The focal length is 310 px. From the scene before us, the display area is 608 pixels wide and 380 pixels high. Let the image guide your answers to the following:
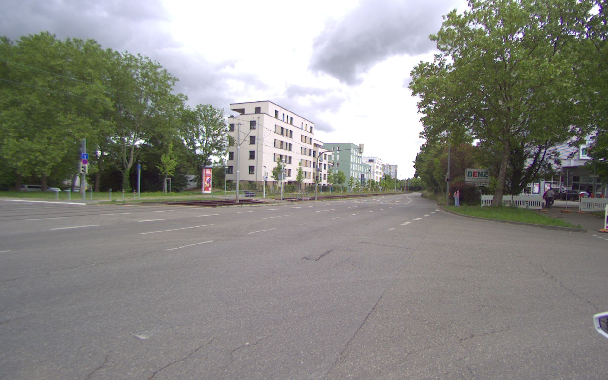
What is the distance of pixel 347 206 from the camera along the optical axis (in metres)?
22.5

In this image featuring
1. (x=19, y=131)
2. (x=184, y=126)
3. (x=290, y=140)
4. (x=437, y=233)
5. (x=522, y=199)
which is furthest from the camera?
(x=290, y=140)

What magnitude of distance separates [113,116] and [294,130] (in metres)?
40.9

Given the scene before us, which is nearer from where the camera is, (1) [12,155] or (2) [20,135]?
(1) [12,155]

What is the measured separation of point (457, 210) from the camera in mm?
20647

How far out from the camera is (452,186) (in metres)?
30.6

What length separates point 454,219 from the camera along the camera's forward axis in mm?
15289

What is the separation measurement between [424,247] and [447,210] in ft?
50.1

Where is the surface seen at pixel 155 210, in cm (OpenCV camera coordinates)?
(-800, 91, 1648)

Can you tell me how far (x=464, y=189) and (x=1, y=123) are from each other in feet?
145

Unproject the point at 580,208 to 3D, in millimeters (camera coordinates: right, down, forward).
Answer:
(20118, 1147, 22858)

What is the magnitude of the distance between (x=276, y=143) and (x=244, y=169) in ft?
30.3

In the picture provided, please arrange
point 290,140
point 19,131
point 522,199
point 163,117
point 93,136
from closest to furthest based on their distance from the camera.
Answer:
point 522,199 < point 19,131 < point 93,136 < point 163,117 < point 290,140

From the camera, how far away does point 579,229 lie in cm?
1279

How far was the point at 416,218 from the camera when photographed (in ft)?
50.4

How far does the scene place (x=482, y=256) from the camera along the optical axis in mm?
6919

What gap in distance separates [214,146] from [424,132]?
135ft

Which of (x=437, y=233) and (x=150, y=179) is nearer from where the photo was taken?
(x=437, y=233)

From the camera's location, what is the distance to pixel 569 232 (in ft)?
38.9

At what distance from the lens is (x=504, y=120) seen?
2323cm

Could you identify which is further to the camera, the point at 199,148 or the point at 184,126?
the point at 199,148

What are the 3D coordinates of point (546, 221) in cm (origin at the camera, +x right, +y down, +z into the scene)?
(1113, 129, 1445)

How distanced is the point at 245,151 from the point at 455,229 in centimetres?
5486
